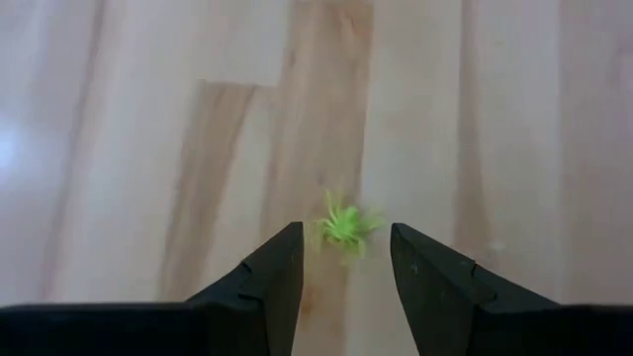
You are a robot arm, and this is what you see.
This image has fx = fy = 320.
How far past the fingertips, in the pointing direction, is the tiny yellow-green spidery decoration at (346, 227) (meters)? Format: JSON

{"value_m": 0.033}

